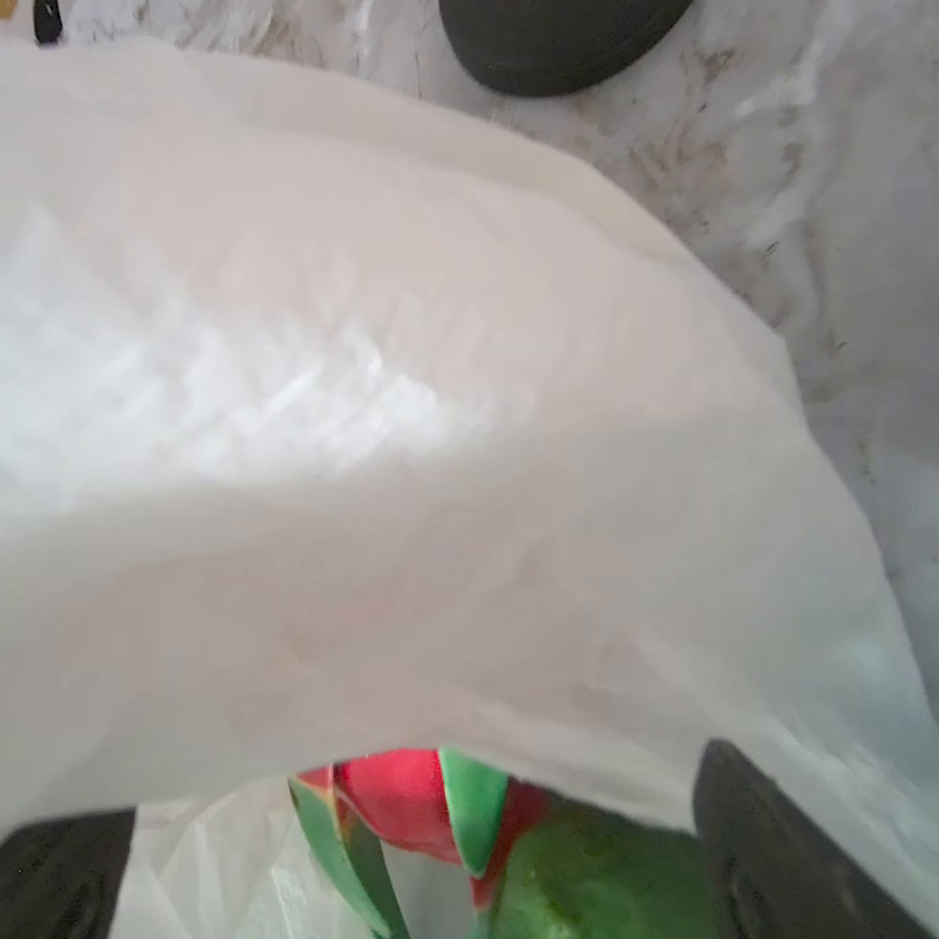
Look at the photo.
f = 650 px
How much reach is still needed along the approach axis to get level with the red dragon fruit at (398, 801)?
4.5 centimetres from the fingertips.

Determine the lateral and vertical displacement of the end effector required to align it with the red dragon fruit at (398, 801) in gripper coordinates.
Move 0.3 centimetres left and 7.3 centimetres down.

